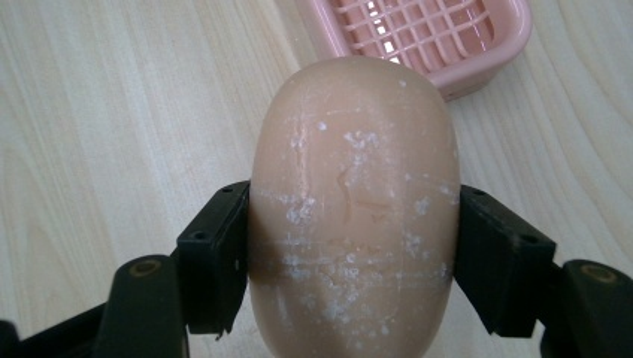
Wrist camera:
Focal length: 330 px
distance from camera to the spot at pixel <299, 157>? ~2.9 in
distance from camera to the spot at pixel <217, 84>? ~6.8 in
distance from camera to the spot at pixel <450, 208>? ~3.1 in
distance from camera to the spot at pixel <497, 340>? ~6.2 in
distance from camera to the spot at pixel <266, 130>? ~3.2 in
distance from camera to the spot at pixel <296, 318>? ~3.0 in
